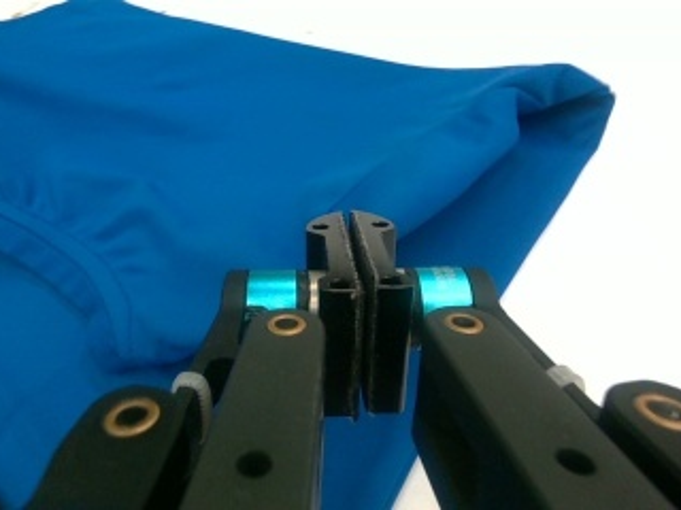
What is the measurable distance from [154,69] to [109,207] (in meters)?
0.10

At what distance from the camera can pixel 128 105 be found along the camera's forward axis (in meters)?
0.25

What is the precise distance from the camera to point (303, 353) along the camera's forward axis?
0.212 feet

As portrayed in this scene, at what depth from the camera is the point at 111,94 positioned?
25.4 centimetres

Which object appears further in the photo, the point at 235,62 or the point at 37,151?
the point at 235,62

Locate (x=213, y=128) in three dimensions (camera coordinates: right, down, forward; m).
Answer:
(-0.069, -0.069, 0.245)

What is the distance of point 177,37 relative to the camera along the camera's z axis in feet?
0.94

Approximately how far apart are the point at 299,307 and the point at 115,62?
0.26 meters

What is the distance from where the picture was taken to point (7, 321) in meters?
0.20

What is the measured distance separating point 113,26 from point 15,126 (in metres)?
0.10

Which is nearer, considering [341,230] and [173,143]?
[341,230]

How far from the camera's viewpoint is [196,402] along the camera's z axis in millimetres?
61

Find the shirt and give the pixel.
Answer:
[222, 128]

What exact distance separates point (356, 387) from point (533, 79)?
192 millimetres

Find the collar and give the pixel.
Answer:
[30, 241]

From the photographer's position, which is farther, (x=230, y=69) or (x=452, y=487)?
(x=230, y=69)

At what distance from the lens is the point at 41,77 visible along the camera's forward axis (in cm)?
25.0

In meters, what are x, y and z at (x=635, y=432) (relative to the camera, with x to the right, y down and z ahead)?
(0.034, 0.021, 0.057)

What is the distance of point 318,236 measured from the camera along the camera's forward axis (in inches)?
4.07
